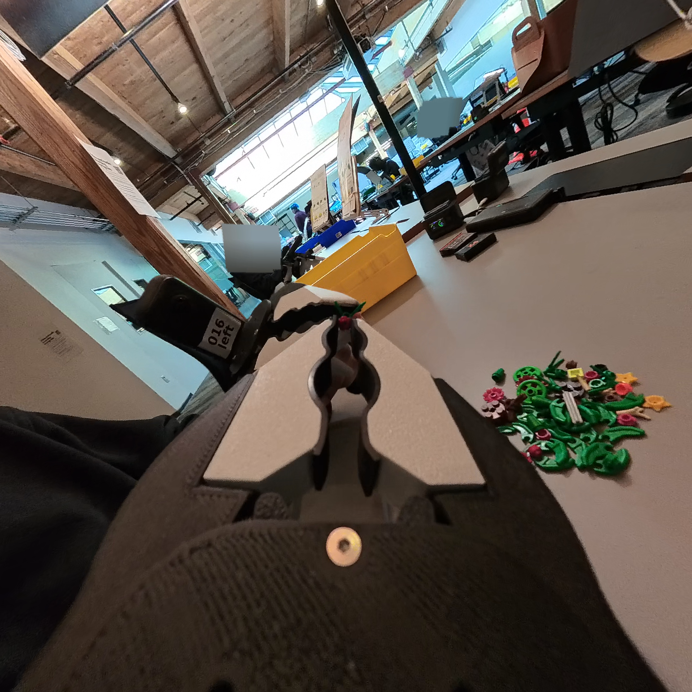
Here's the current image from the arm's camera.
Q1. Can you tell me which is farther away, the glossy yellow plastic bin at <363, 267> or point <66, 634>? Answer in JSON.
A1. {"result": "glossy yellow plastic bin at <363, 267>"}

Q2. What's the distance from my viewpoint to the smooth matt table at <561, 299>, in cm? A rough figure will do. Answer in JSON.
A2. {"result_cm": 27}

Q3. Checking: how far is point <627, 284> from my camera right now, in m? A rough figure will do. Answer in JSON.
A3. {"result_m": 0.24}

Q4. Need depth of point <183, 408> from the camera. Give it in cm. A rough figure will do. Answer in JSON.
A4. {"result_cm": 414}

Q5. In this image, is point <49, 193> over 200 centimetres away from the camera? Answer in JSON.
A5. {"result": true}

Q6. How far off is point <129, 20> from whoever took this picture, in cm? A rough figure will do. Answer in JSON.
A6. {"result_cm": 287}

